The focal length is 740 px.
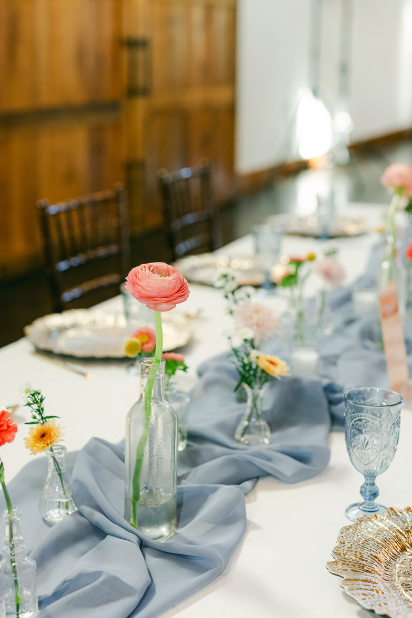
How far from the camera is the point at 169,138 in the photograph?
229 inches

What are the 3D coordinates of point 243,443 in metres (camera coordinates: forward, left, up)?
(1.21, -0.06, -0.22)

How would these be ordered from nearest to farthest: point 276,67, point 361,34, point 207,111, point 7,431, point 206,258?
point 7,431, point 206,258, point 207,111, point 276,67, point 361,34

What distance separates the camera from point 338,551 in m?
0.88

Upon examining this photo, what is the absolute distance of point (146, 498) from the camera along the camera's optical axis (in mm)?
949

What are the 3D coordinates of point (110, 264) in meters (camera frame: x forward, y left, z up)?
(4.84, 0.63, 0.29)

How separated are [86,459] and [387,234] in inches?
60.8

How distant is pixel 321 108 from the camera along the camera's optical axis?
873 cm

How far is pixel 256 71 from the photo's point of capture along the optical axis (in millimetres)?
7015

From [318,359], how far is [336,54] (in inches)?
323

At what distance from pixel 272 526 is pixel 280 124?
23.6ft

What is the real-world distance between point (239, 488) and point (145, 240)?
14.7 feet

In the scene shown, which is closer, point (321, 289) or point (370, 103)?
point (321, 289)

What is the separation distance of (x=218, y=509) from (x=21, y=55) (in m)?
3.82

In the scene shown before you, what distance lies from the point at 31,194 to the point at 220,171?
2.52 m

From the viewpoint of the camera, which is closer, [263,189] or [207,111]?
[207,111]

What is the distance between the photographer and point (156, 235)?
5597mm

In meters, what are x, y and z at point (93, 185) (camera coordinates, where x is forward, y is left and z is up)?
(5.05, 0.77, 0.85)

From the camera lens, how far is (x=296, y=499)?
3.49 ft

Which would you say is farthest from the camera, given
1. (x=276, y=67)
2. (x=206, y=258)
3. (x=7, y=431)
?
(x=276, y=67)

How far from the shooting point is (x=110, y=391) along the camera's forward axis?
56.0 inches

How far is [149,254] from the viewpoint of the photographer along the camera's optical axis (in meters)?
5.00

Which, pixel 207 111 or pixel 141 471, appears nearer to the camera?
pixel 141 471
